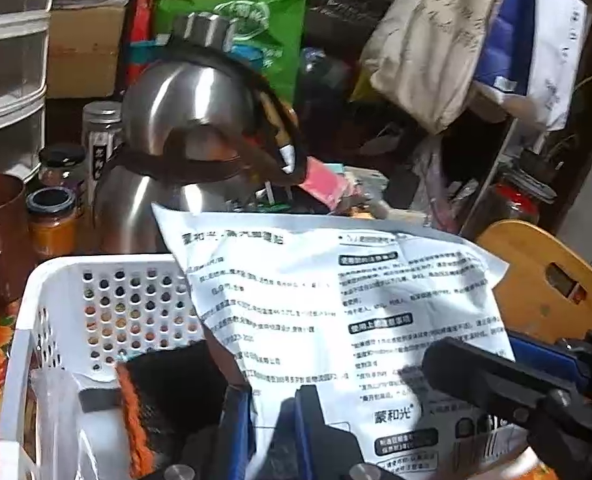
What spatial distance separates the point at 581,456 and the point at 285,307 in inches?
4.07

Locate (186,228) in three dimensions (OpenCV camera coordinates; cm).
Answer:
(-3.9, -0.5, 14.1)

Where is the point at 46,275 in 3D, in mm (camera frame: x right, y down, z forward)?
(-158, 18, 219)

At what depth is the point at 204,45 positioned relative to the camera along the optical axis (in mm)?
299

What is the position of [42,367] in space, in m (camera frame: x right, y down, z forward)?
(-0.147, 0.070, 0.190)

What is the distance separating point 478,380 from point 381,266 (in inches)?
2.28

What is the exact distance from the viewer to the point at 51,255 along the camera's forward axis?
383mm

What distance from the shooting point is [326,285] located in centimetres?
14.4

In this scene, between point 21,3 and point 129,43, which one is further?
point 129,43

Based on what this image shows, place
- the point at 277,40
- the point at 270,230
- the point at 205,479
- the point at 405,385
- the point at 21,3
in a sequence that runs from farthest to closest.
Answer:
1. the point at 277,40
2. the point at 21,3
3. the point at 270,230
4. the point at 405,385
5. the point at 205,479

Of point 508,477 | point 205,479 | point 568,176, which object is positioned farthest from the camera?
point 568,176

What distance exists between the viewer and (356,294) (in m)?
0.144

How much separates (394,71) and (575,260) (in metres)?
0.510

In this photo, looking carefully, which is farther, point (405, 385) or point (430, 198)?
point (430, 198)

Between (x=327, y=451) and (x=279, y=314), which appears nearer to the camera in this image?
(x=327, y=451)

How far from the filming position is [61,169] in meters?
0.396

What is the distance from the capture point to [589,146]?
2.327 metres

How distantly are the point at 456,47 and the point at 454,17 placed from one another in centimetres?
6.2

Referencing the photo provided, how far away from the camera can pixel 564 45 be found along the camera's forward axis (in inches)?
24.83

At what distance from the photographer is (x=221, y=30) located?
30.4 centimetres

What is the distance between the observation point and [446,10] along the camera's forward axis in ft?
2.110

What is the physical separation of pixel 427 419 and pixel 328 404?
0.039m

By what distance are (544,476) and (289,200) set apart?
18.52 inches
